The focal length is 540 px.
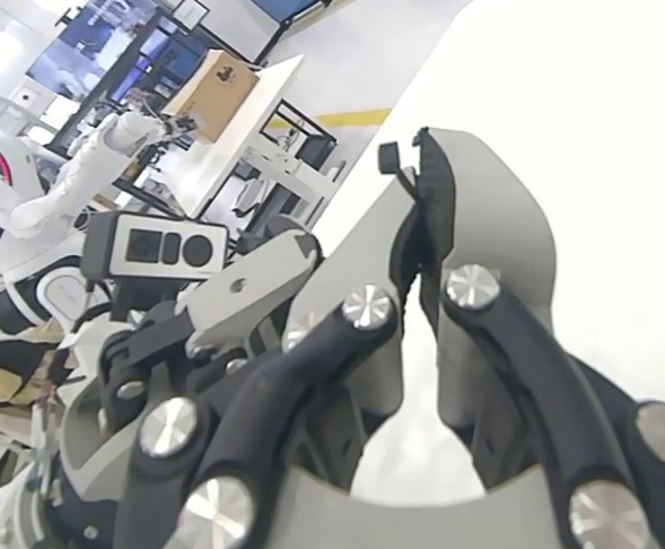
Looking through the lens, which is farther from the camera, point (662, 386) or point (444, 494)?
point (444, 494)

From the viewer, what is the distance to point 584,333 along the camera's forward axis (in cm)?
28.0

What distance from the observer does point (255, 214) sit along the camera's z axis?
9.636 ft

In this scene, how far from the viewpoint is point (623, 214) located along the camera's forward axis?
0.938 feet

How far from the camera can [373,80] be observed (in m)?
2.656

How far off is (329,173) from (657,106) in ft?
7.329

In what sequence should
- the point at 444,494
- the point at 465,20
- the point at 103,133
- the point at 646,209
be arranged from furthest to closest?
the point at 103,133 > the point at 465,20 > the point at 444,494 > the point at 646,209

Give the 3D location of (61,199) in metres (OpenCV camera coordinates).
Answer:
(-0.674, -0.216, 1.451)

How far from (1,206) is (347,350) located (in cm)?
159.5

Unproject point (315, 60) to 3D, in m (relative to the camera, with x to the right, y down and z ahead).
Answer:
(-0.090, -1.669, 3.762)

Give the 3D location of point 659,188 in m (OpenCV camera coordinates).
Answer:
(0.200, -0.051, 0.271)

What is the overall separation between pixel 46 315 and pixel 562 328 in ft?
5.844

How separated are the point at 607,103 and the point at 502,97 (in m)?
0.130

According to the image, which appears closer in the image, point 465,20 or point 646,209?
point 646,209

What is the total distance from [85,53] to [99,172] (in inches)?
159.63

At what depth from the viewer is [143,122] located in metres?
1.405

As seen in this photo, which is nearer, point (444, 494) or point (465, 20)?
point (444, 494)

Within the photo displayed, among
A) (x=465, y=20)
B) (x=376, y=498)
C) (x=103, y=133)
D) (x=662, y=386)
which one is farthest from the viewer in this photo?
(x=103, y=133)

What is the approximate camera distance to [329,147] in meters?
2.580

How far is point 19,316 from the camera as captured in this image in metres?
1.788

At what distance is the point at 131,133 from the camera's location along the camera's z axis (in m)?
1.397

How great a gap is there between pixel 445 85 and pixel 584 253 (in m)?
0.336

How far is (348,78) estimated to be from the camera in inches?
118.24
